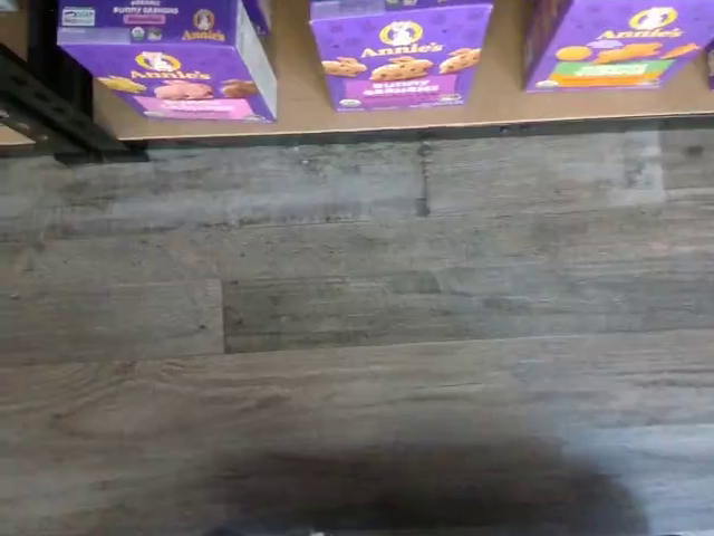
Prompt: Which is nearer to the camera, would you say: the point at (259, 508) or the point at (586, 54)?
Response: the point at (586, 54)

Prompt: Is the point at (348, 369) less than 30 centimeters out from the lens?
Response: no

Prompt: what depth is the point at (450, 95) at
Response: 67.3 centimeters

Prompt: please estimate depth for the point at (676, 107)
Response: 70.1 centimeters

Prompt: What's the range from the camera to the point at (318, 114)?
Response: 71.2 centimeters

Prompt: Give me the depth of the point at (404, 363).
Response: 74.3 centimeters

